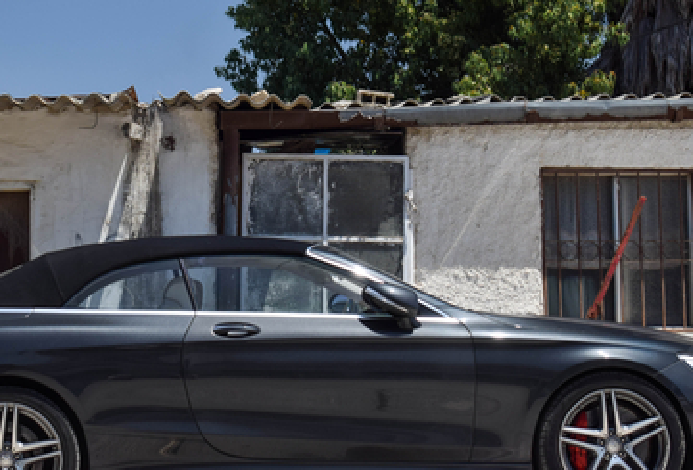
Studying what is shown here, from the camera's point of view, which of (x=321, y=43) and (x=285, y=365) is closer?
(x=285, y=365)

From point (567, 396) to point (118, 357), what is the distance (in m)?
2.14

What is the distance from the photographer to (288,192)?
26.4 feet

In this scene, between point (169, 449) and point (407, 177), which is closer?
point (169, 449)

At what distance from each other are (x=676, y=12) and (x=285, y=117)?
32.5 ft

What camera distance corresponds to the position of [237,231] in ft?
25.9

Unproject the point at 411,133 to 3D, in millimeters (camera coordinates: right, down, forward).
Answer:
(482, -757, 8058)

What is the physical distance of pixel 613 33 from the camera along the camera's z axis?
1475 cm

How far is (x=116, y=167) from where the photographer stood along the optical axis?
770 cm

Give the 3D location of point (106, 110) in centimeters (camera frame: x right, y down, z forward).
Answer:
(-165, -86, 730)

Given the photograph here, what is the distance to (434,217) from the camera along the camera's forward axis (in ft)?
26.5

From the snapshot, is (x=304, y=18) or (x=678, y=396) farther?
(x=304, y=18)

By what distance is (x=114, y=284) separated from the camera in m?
5.22

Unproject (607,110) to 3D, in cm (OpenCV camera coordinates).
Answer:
(190, -92, 805)

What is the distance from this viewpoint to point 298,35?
15.7 metres

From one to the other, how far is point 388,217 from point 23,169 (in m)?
2.72

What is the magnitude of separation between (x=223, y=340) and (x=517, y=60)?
9948 mm

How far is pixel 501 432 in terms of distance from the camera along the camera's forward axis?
205 inches

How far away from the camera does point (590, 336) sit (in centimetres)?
539

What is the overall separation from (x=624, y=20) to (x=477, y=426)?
485 inches

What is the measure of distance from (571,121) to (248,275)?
3.67 metres

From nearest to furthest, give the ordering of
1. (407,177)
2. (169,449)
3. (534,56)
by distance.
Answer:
(169,449) < (407,177) < (534,56)

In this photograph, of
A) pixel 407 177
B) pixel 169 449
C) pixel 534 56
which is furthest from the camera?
pixel 534 56
